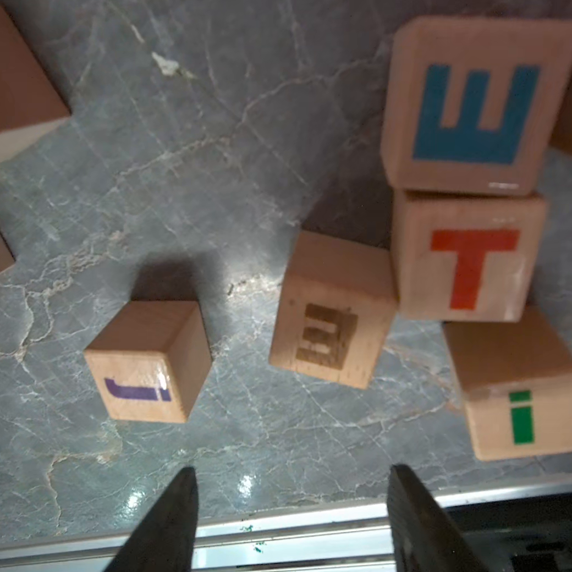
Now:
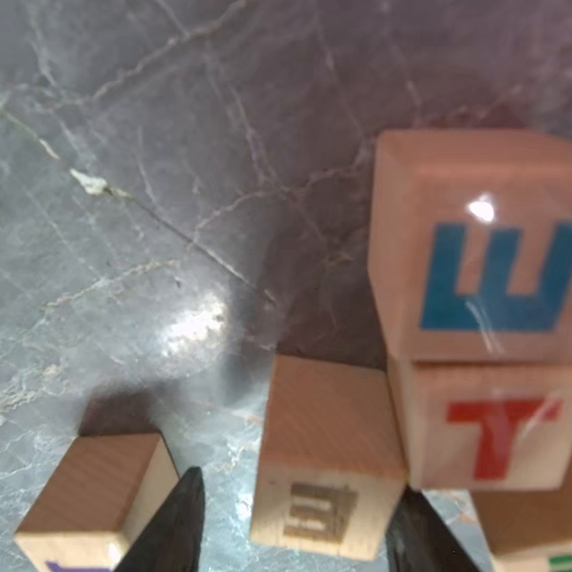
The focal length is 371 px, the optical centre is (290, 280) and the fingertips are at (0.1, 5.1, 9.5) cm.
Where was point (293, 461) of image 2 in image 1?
[309, 283]
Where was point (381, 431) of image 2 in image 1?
[380, 275]
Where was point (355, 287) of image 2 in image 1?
[369, 171]
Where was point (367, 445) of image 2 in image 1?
[368, 281]
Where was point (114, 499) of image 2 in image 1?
[161, 334]
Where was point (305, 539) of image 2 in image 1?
[313, 364]
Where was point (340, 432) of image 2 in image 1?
[347, 273]
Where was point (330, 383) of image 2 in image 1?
[342, 249]
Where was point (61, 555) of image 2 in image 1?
[118, 373]
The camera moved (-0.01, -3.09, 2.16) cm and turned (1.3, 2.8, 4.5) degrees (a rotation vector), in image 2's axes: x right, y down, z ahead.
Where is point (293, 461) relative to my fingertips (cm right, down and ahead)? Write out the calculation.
In image 1: (309, 283)
Lens distortion: small
Corrected for the turn = (309, 283) rotated by (-1.3, -2.8, -4.5) degrees = (291, 291)
Shift in y = 291 − 461 = -170 px
Pixels from centre = 291 − 280 = 11 px
Depth = (focal length × move down − pixels from centre × move ahead) ÷ shift = (371 × (-3.09) − 11 × 2.16) ÷ (-170) = (-1146.39 − 23.76) ÷ (-170) = -1170.15 ÷ (-170) = 6.9 cm
Right of the camera ≈ 0.1 cm
Down from the camera ≈ 3.1 cm
Offset = (right, down, depth) − fingertips = (0.1, 3.1, 6.9) − (0.1, 5.1, 9.5) = (0.0, -2.0, -2.6) cm
Is that point where the fingertips would close? no
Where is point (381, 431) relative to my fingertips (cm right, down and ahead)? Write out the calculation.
In image 1: (380, 275)
Lens distortion: small
Corrected for the turn = (380, 275) rotated by (-1.3, -2.8, -4.5) degrees = (361, 277)
Shift in y = 277 − 431 = -154 px
Pixels from centre = 277 − 280 = -3 px
Depth = (focal length × move down − pixels from centre × move ahead) ÷ shift = (371 × (-3.09) − (-3) × 2.16) ÷ (-154) = (-1146.39 − (-6.48)) ÷ (-154) = -1139.91 ÷ (-154) = 7.4 cm
Right of the camera ≈ 1.8 cm
Down from the camera ≈ 2.8 cm
Offset = (right, down, depth) − fingertips = (1.8, 2.8, 7.4) − (0.1, 5.1, 9.5) = (1.7, -2.3, -2.1) cm
Is that point where the fingertips would close? no
